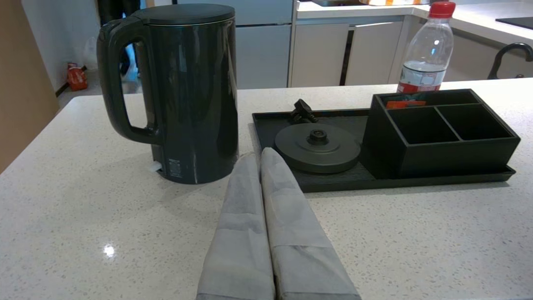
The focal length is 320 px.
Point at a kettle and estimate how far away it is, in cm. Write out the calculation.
Location: (189, 92)
Opposite edges: (103, 96), (236, 93)
Apparent size = √((236 − 103)² + (96 − 93)²) = 133 px
Actual size ≈ 17.4 cm
Depth = focal length × actual size ÷ apparent size = 320 × 17.4 ÷ 133 = 41.9 cm
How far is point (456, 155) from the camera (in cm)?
44.2
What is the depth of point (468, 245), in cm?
37.3
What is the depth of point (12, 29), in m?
2.227
